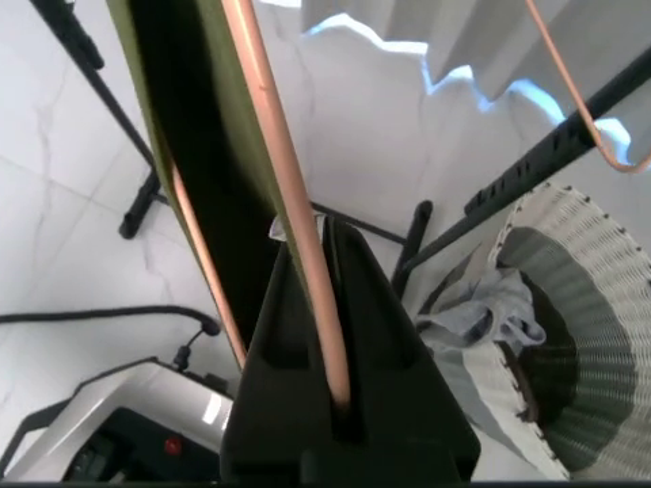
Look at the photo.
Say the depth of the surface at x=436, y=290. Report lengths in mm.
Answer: 1095mm.
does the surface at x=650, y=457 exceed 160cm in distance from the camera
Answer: No.
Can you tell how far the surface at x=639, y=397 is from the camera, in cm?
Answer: 82.9cm.
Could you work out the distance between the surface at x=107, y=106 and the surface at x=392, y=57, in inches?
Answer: 33.4in.
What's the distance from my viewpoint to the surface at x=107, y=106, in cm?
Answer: 84.0cm.
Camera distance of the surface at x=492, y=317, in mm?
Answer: 607mm.
